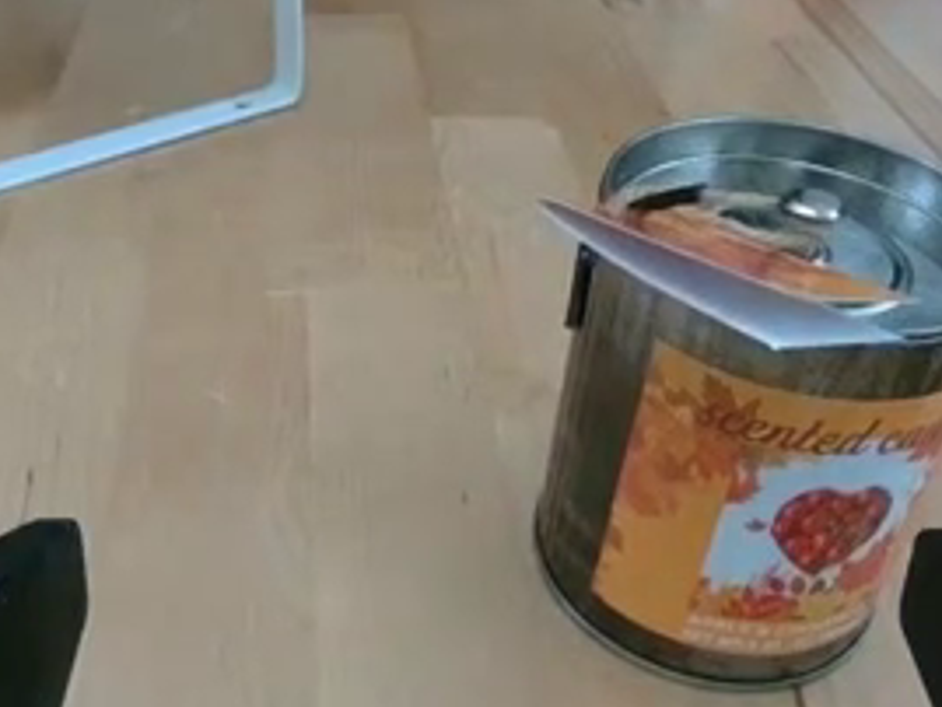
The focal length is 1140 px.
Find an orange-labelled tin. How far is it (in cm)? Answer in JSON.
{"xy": [779, 418], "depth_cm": 18.6}
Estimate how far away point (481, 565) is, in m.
0.254
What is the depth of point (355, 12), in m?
0.509
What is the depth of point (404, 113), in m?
0.430
